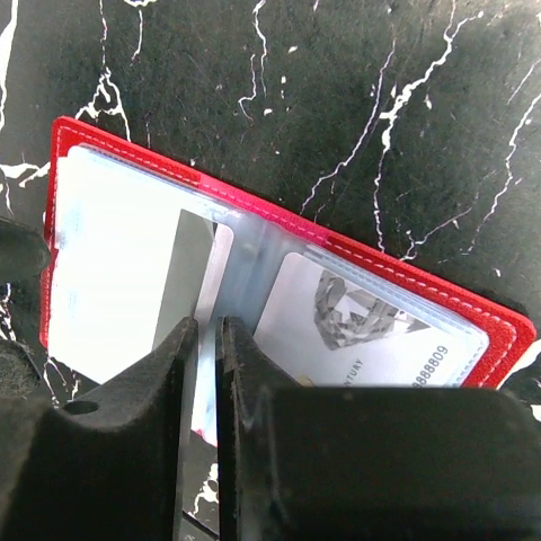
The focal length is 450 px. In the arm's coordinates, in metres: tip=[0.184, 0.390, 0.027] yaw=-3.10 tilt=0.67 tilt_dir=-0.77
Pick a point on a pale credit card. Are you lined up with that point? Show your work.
Pale credit card: pixel (328, 331)
Where the gripper would land, going straight down: (207, 323)
Gap right in the picture: about 0.040 m
Gap up in the picture: about 0.008 m
Picture right, in the arm's axes = (cos(yaw), sin(yaw)) = (cos(-3.10), sin(-3.10)) = (-0.999, -0.042)
Picture up, in the arm's axes = (-sin(yaw), cos(yaw)) = (0.042, -0.999)
Move = gap right * picture right + gap up * picture up = 0.040 * (-0.999, -0.042) + 0.008 * (0.042, -0.999) = (-0.040, -0.010) m
Goal = tip + move = (0.184, 0.390) + (-0.040, -0.010) = (0.144, 0.380) m
Length of the move = sqrt((-0.040)^2 + (-0.010)^2) = 0.041 m
Lined up (within 0.02 m)? 0.041 >= 0.02, so no
